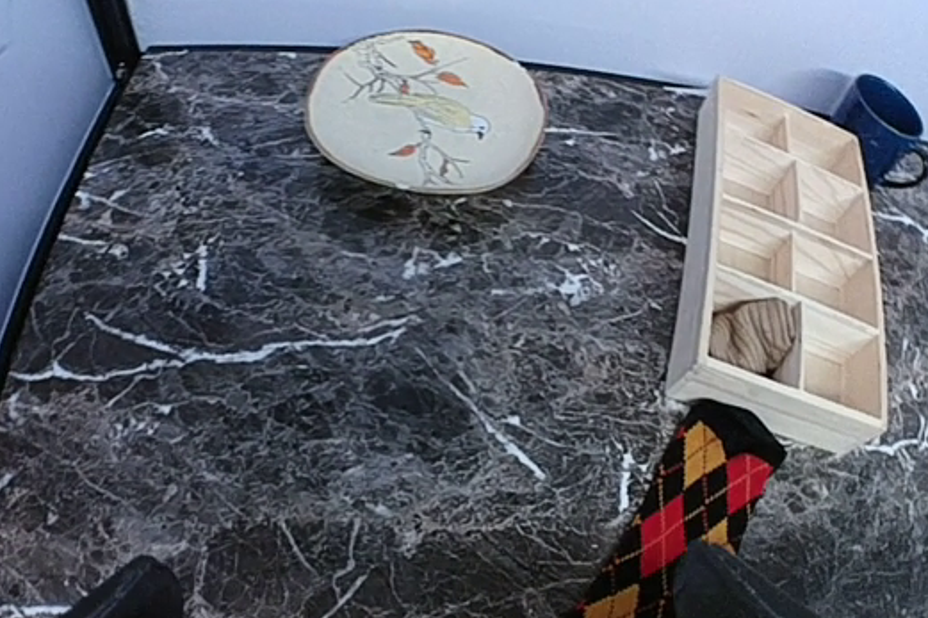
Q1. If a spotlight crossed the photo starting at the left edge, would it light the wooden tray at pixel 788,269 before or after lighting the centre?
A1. After

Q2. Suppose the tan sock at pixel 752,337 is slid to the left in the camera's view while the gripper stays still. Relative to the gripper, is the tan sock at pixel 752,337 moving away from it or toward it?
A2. Toward it

